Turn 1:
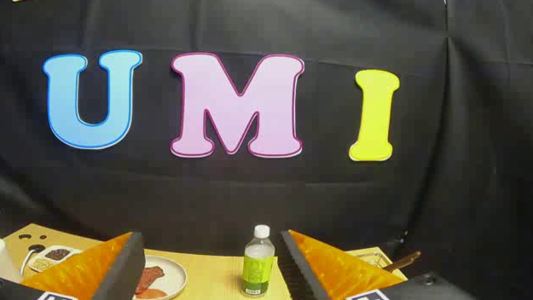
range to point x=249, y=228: 80.0 centimeters
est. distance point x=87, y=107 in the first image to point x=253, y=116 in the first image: 48.3 centimeters
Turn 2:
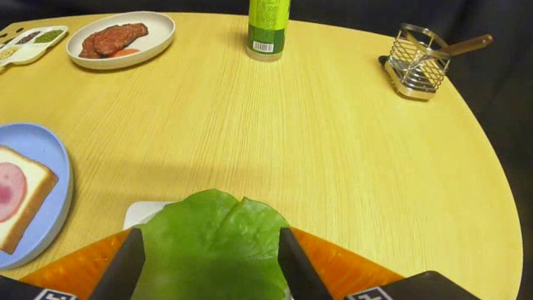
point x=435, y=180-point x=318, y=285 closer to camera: point x=318, y=285
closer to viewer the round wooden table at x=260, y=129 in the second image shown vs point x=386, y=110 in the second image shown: the round wooden table at x=260, y=129 in the second image shown
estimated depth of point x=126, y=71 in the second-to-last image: 67.3 centimeters
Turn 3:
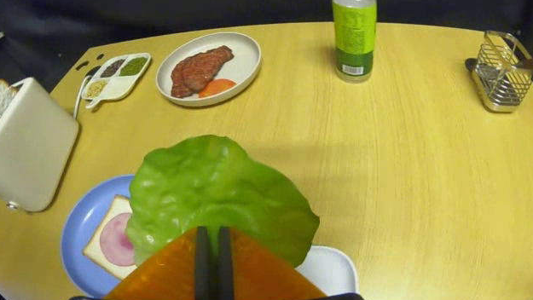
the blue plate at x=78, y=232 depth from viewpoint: 30.7 centimeters
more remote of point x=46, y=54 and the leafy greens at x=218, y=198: point x=46, y=54
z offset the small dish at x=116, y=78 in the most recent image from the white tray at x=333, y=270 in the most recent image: 27.6 centimeters
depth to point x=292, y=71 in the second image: 40.1 centimeters
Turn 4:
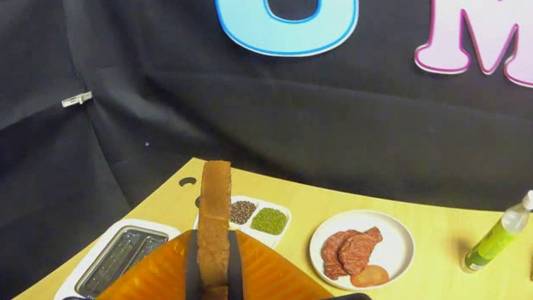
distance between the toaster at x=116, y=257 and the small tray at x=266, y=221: 31.2 centimeters
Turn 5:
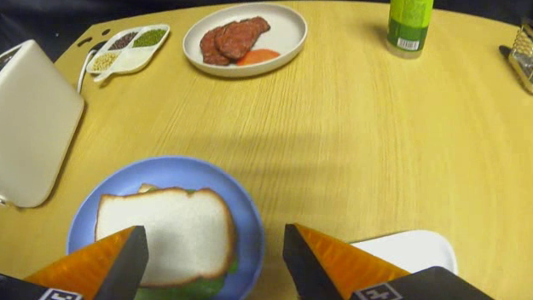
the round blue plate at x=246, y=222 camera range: 23.7 centimeters
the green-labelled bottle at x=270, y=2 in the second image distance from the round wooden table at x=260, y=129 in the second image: 20.2 centimeters
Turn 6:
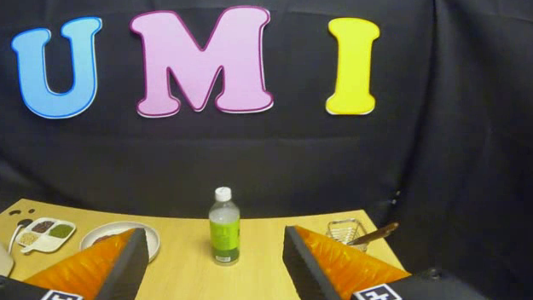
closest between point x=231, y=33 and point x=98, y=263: point x=98, y=263
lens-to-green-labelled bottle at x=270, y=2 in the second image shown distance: 32.8 centimeters
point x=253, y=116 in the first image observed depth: 74.5 centimeters
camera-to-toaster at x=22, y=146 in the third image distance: 31.4 centimeters
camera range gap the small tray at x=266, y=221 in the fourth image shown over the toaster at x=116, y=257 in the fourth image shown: 24.2 centimeters
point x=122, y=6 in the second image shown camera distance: 54.6 centimeters
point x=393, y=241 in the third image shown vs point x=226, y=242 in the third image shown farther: point x=393, y=241 in the third image shown
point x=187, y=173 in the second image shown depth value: 26.4 centimeters
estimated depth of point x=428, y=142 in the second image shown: 33.5 centimeters
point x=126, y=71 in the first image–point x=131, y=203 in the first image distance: 44.3 centimeters
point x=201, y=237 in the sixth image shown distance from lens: 65.5 centimeters
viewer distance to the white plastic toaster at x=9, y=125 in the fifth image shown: 22.5 centimeters
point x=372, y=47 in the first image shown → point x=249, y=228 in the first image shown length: 73.6 centimeters
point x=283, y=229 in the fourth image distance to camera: 53.6 centimeters
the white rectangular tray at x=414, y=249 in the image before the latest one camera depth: 20.6 centimeters
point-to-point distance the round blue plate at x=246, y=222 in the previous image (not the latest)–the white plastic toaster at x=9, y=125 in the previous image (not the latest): 29.9 centimeters
